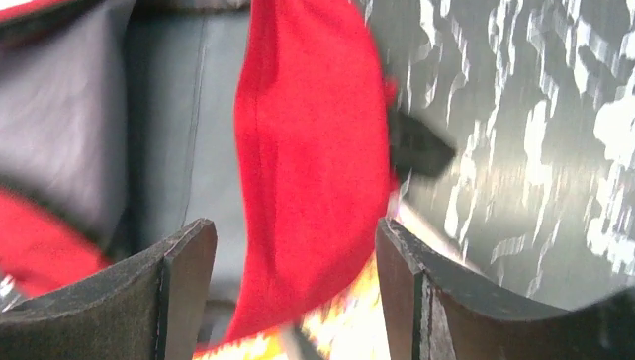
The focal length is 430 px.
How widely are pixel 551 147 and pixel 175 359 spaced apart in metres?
0.31

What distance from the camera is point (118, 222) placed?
36.5 cm

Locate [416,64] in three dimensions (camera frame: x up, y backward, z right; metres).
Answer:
(0.096, -0.358, 0.083)

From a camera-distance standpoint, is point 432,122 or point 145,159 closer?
point 432,122

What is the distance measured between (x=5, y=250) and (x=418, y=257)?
310 mm

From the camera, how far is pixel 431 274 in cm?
9.0

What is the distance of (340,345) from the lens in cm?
34.1

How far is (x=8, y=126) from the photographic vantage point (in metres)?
0.31

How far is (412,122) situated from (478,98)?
0.05 metres

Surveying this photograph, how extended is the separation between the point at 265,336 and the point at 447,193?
189 mm

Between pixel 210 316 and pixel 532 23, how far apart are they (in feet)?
1.16

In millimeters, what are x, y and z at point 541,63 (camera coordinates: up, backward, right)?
(89, -325, 171)

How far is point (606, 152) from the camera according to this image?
0.31m

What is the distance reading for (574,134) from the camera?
0.31m

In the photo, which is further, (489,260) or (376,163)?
(489,260)

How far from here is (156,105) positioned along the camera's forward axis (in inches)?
16.15

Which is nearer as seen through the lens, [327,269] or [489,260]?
[327,269]

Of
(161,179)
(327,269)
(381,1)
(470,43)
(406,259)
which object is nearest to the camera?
(406,259)

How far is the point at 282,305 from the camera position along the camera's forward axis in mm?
275

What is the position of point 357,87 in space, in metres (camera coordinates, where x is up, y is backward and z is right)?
(0.066, -0.309, 0.029)

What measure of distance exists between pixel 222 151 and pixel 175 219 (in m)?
0.08

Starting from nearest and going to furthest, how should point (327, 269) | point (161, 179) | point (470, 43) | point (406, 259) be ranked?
point (406, 259) < point (327, 269) < point (470, 43) < point (161, 179)

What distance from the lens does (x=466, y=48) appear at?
1.133 feet
